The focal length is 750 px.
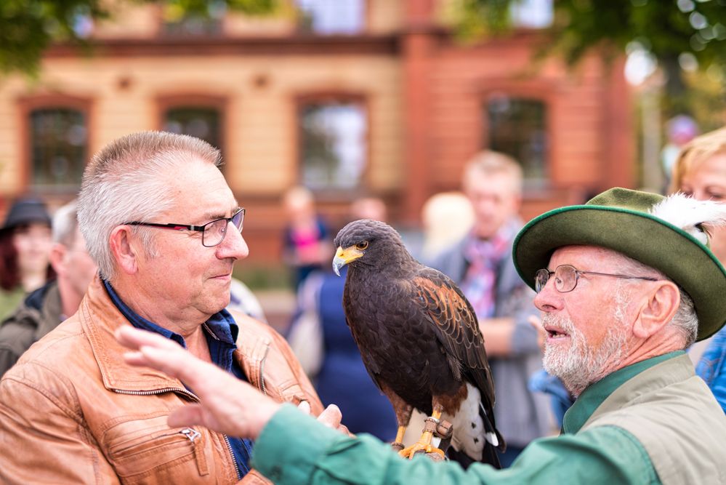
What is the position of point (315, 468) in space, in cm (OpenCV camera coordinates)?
(-10, 47, 156)

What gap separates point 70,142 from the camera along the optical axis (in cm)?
1761

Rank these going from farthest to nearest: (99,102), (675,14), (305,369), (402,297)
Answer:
(99,102), (675,14), (305,369), (402,297)

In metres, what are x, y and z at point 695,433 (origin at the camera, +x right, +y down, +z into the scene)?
(0.78, 0.45, 1.75)

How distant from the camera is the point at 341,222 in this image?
23.0 feet

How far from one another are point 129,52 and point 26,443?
1659cm

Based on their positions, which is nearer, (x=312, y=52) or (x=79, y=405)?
(x=79, y=405)

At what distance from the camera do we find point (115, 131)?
17375mm

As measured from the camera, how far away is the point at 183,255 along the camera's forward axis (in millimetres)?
2260

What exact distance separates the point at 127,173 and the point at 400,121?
15.4 m

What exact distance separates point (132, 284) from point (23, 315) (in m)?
1.27

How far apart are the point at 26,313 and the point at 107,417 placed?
4.91 feet

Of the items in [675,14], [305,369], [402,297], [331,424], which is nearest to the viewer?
[331,424]

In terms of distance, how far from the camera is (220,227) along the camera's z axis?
7.62ft

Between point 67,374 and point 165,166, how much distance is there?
66 centimetres

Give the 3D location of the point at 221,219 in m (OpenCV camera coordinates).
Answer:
(-0.44, -0.07, 2.31)

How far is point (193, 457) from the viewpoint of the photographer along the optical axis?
6.78 ft

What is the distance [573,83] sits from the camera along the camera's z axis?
16.4m

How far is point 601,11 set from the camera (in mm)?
6945

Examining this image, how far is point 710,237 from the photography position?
250cm

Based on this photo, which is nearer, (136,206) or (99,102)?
(136,206)

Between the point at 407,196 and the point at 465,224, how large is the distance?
11.3 meters

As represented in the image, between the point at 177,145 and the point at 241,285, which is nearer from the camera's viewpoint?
the point at 177,145
